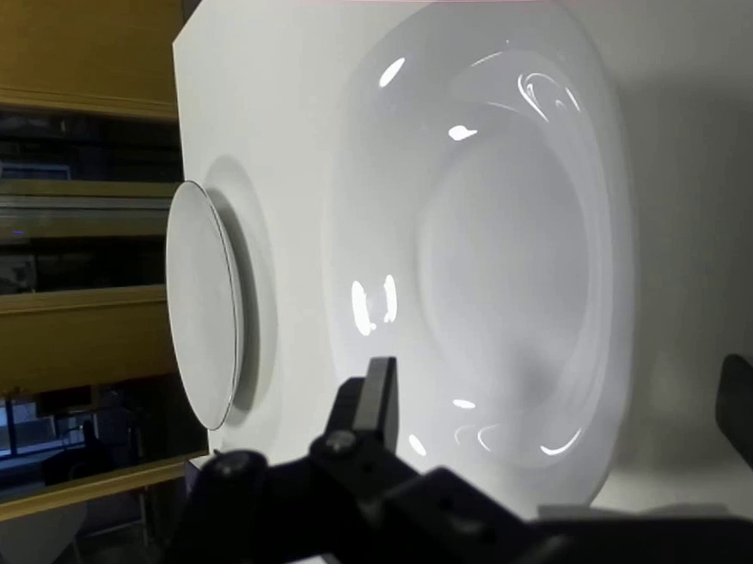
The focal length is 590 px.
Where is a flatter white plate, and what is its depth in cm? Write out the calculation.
Position in the image: (203, 277)
Endpoints: (194, 182), (216, 427)
Apparent size = √((216 − 194)² + (427 − 182)²) = 246 px
Physical size ≈ 24.8 cm
Distance from the camera = focal length × physical size ÷ apparent size = 590 × 24.8 ÷ 246 = 59.5 cm
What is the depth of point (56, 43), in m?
2.819
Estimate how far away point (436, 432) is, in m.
0.316
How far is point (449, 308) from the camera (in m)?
0.300
